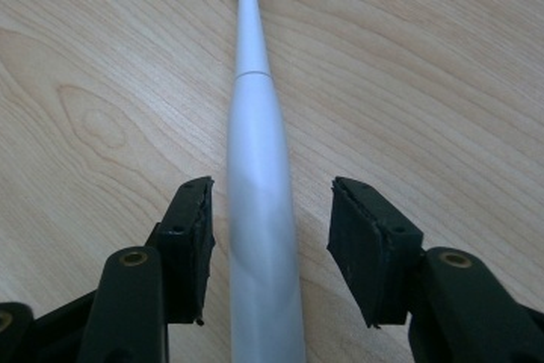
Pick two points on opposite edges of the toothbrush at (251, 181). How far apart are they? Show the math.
Real size ≈ 2.3 cm
Endpoints: (229, 182), (289, 181)
Size in the image = √((289 − 229)² + (182 − 181)²) = 60 px
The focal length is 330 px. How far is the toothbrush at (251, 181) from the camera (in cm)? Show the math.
Distance = focal length × real size ÷ size in the image = 330 × 2.3 ÷ 60 = 12.6 cm
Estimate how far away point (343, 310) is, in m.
0.127
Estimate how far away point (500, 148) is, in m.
0.139
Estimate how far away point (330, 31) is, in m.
0.156
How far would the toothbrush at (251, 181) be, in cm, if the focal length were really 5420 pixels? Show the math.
Distance = focal length × real size ÷ size in the image = 5420 × 2.3 ÷ 60 = 207.8 cm
